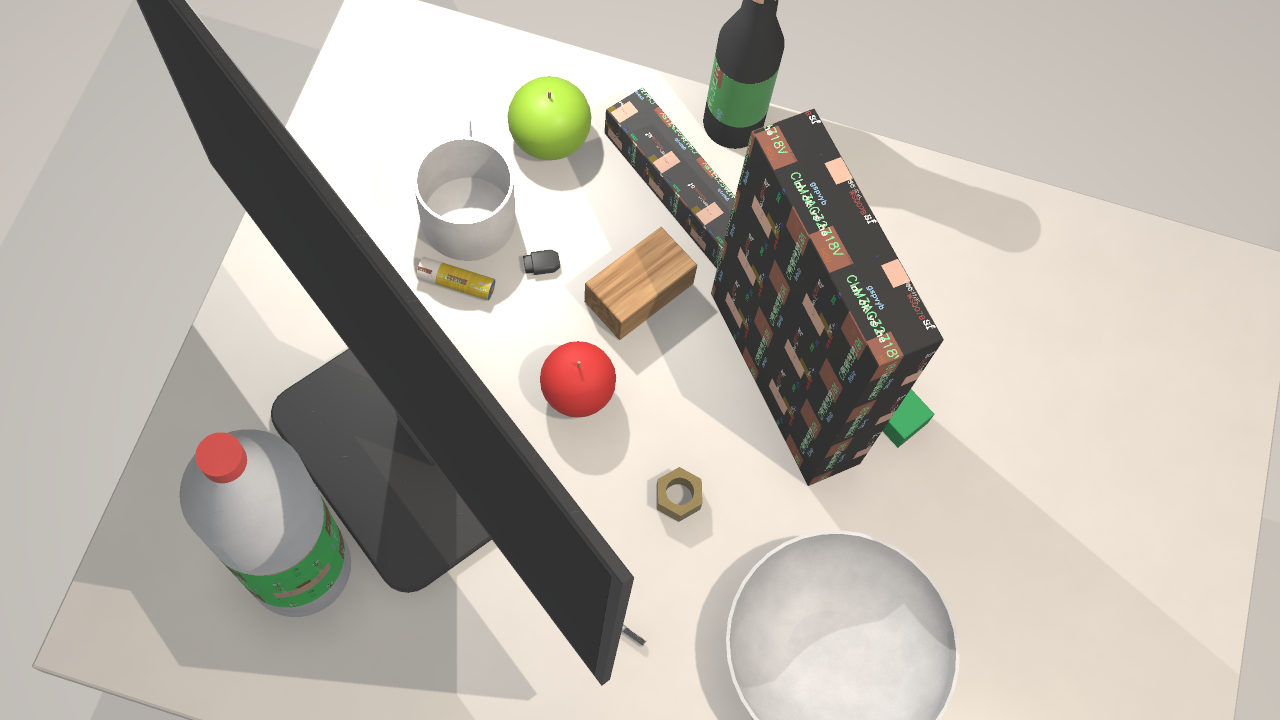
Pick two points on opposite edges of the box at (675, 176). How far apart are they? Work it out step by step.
Physical size ≈ 5.6 cm
Endpoints: (655, 194), (700, 156)
Size in the image = √((700 − 655)² + (194 − 156)²) = 59 px
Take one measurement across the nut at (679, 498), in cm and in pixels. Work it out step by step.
Physical size ≈ 4.8 cm
Endpoints: (679, 467), (679, 521)
Size in the image = 521 − 467 = 54 px
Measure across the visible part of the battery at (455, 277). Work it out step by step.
Physical size ≈ 7.3 cm
Endpoints: (418, 266), (493, 290)
Size in the image = √((493 − 418)² + (290 − 266)²) = 79 px
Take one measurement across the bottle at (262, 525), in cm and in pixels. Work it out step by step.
Physical size ≈ 8.9 cm
Endpoints: (222, 562), (312, 480)
Size in the image = √((312 − 222)² + (562 − 480)²) = 122 px
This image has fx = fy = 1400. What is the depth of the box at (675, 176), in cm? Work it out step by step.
Depth = focal length × physical size / size in the image = 1400 × 5.6 / 59 = 132.9 cm
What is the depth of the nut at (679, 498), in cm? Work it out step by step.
Depth = focal length × physical size / size in the image = 1400 × 4.8 / 54 = 124.4 cm
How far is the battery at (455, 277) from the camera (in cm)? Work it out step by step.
Depth = focal length × physical size / size in the image = 1400 × 7.3 / 79 = 129.4 cm
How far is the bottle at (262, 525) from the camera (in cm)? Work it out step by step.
Depth = focal length × physical size / size in the image = 1400 × 8.9 / 122 = 102.1 cm
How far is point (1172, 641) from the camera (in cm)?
121.9
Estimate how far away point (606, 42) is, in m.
2.232
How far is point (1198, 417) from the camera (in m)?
1.299
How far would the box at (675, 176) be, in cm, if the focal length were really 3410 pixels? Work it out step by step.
Depth = focal length × physical size / size in the image = 3410 × 5.6 / 59 = 323.7 cm
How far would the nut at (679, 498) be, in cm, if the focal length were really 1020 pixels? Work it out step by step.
Depth = focal length × physical size / size in the image = 1020 × 4.8 / 54 = 90.7 cm
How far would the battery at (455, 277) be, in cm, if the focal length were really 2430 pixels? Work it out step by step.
Depth = focal length × physical size / size in the image = 2430 × 7.3 / 79 = 224.5 cm
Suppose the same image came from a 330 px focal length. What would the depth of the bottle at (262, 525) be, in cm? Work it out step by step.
Depth = focal length × physical size / size in the image = 330 × 8.9 / 122 = 24.1 cm
